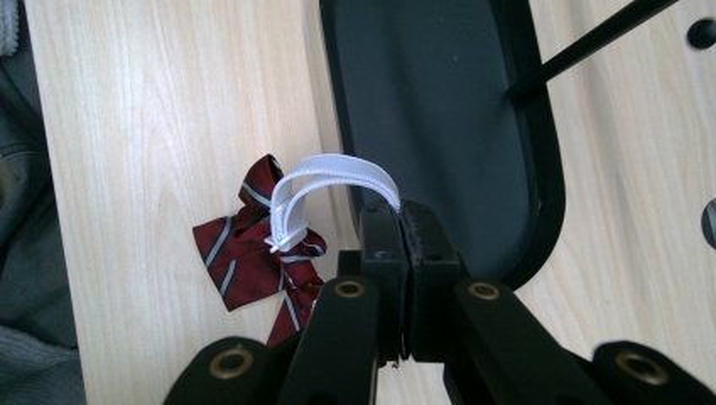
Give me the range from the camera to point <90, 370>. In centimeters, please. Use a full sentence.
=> The camera's distance to point <90, 370> comes out to 24.1 centimetres.
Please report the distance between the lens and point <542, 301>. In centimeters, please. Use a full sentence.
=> The camera sees point <542, 301> at a depth of 29.0 centimetres.
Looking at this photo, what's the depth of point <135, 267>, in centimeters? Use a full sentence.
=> Point <135, 267> has a depth from the camera of 25.0 centimetres.
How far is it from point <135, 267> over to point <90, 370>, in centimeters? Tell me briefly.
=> Straight-line distance, point <135, 267> to point <90, 370>: 7.2 centimetres.
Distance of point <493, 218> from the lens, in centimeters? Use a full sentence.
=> The camera sees point <493, 218> at a depth of 28.6 centimetres.
